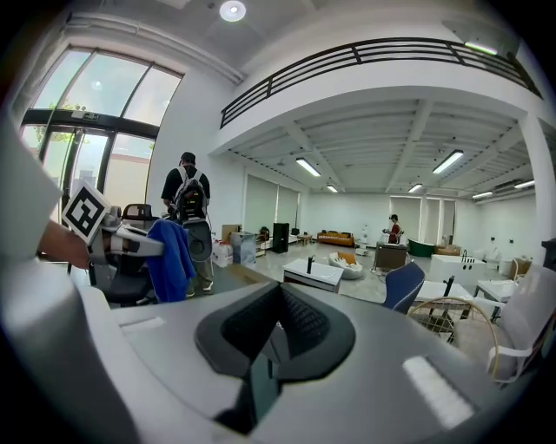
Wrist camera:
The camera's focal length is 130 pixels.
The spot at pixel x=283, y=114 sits 140.0 cm from the camera.
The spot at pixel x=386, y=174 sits 335.7 cm from the camera.
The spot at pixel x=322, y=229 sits 593.4 cm from the camera.
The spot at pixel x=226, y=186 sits 315.2 cm from the camera.
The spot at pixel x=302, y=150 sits 279.8 cm from the camera.
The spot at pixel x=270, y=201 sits 485.1 cm from the camera.
